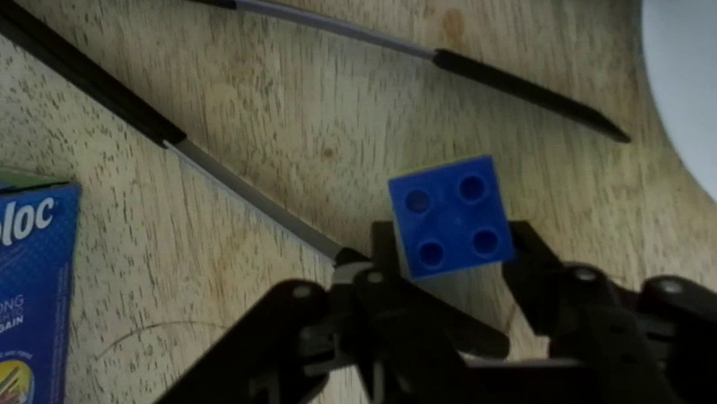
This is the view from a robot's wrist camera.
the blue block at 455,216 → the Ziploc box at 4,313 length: 160 mm
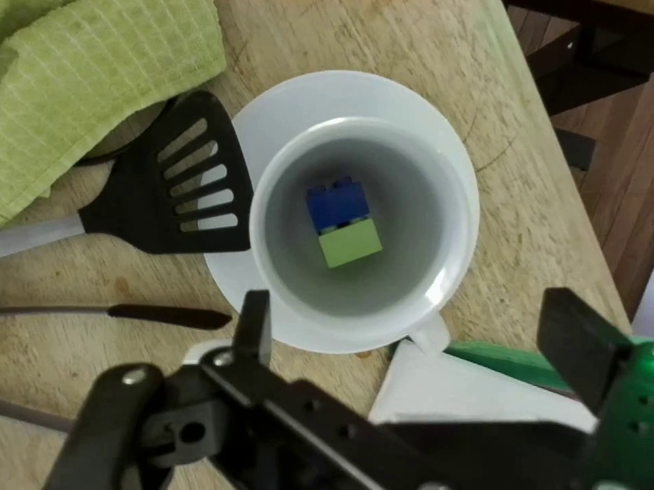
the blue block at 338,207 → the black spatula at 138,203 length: 120 mm
